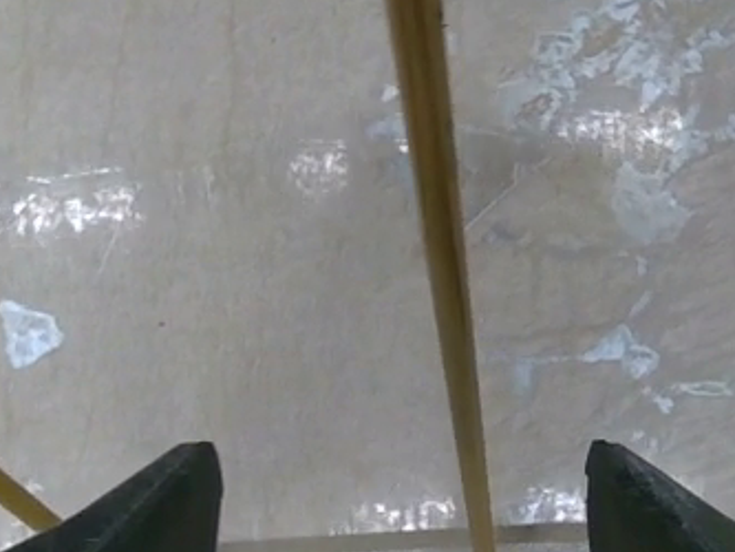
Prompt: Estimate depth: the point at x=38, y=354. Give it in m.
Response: 0.244

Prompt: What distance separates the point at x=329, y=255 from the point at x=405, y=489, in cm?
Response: 6.2

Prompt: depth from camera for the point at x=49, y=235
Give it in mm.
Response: 238

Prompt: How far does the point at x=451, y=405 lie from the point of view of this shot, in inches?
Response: 9.2

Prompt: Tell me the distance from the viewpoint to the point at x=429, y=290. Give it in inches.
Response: 9.0

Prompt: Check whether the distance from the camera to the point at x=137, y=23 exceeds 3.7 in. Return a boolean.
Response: True

